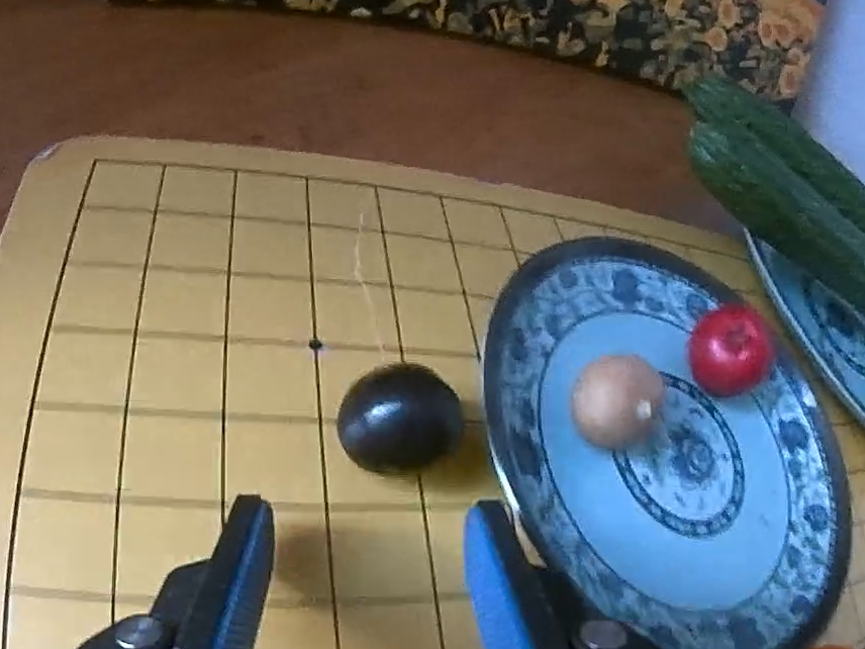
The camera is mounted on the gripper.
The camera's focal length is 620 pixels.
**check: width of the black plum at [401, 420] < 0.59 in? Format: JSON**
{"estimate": false}

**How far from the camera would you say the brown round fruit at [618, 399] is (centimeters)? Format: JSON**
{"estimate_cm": 15.0}

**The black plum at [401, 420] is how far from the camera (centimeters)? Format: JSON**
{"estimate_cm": 13.6}

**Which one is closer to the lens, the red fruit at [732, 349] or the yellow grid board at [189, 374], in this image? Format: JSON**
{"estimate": "yellow grid board"}

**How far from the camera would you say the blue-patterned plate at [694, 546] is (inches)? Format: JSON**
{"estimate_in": 6.0}

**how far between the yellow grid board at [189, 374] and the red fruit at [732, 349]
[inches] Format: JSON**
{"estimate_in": 6.3}

